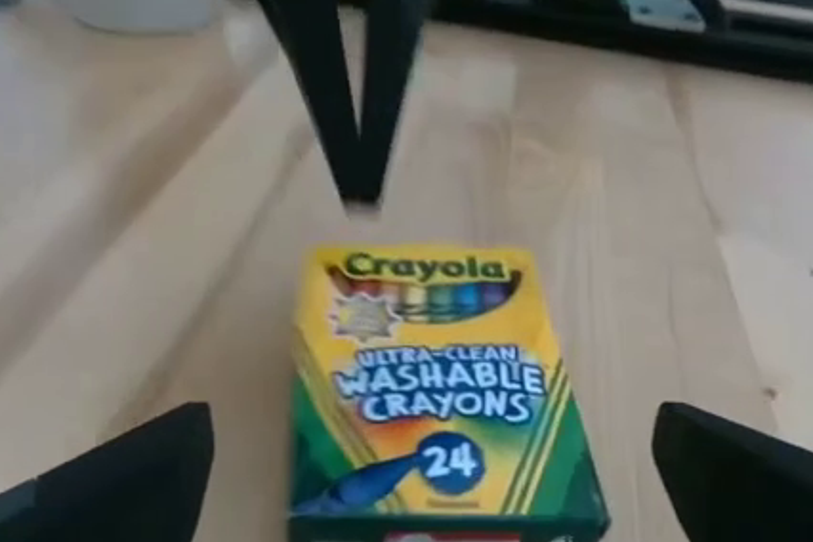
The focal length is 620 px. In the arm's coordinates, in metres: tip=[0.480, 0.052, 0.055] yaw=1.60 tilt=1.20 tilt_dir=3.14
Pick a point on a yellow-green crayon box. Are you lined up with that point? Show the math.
Yellow-green crayon box: pixel (443, 487)
Spot straight below the gripper: (411, 521)
Gap right in the image ≈ 0.007 m
Gap up in the image ≈ 0.008 m
Image right, in the arm's axes = (cos(yaw), sin(yaw)) = (cos(1.60), sin(1.60)) = (-0.029, 1.000)
Image up, in the arm's axes = (-sin(yaw), cos(yaw)) = (-1.000, -0.029)
Move = gap right · image right + gap up · image up = 0.007 · (-0.029, 1.000) + 0.008 · (-1.000, -0.029) = (-0.008, 0.007) m
New position = tip + move = (0.480, 0.052) + (-0.008, 0.007) = (0.472, 0.059) m
Distance to move = √((-0.008)² + 0.007²) = 0.011 m
Lined up (within 0.02 m)? 0.011 < 0.02, so yes
